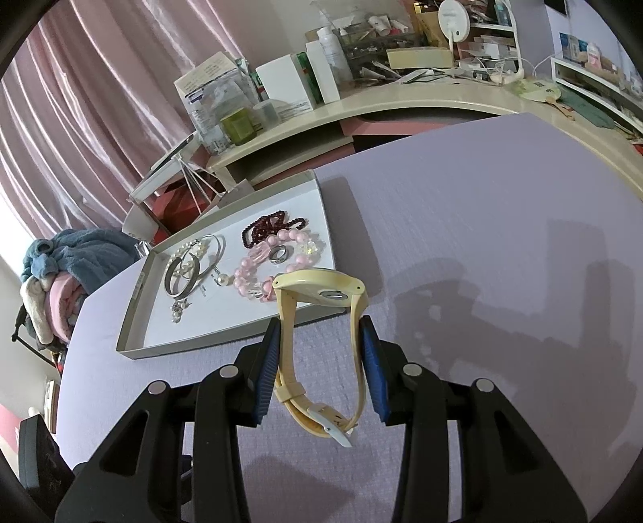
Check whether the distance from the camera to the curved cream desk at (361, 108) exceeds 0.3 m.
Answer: Yes
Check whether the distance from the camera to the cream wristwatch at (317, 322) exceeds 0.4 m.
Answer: No
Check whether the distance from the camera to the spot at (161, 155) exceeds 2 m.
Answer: No
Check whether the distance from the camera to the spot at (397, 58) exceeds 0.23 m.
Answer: Yes
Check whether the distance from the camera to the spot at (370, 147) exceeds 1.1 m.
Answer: No
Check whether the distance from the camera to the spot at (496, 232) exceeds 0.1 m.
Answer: Yes
